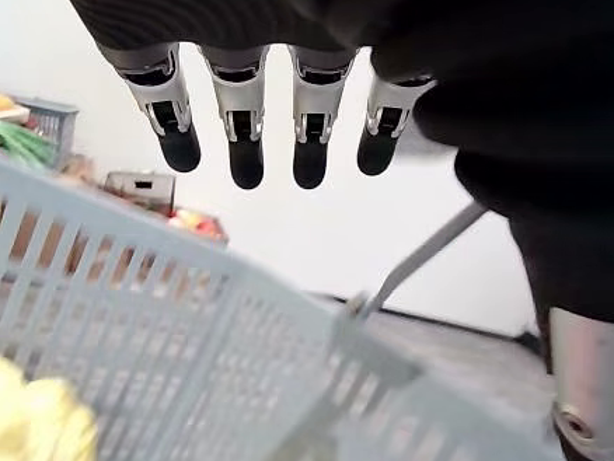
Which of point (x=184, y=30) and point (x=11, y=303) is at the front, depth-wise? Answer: Point (x=184, y=30)
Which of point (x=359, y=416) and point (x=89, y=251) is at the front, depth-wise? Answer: Point (x=359, y=416)
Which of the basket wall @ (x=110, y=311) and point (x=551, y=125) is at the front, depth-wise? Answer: Point (x=551, y=125)
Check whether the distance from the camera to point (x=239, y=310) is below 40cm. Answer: Yes
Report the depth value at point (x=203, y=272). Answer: Approximately 31.3cm
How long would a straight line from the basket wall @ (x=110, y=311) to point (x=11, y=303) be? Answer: Approximately 5.8cm
